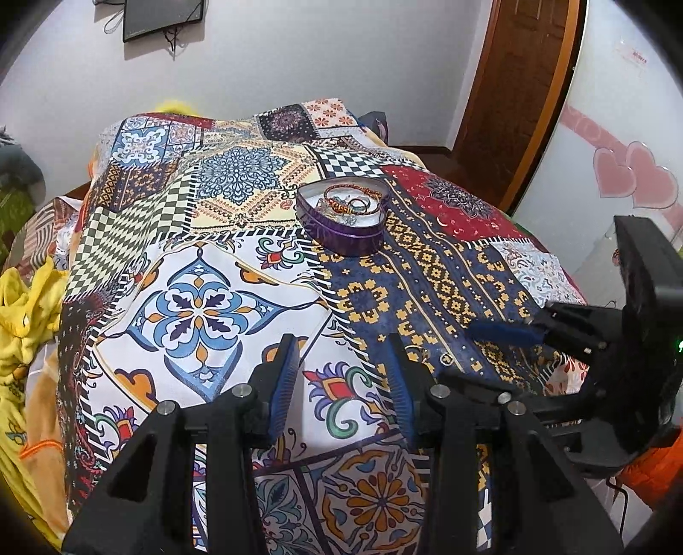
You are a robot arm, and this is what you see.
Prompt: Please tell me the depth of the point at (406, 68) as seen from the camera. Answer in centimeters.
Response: Looks like 129.2 cm.

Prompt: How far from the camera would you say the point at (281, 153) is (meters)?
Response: 0.345 m.

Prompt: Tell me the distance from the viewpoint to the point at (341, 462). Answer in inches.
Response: The depth is 4.2 in.

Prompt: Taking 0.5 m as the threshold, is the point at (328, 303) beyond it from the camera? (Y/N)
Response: N.

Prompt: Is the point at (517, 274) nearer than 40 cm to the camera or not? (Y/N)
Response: Y.

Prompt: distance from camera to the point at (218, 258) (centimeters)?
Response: Somewhere near 20.3 cm.

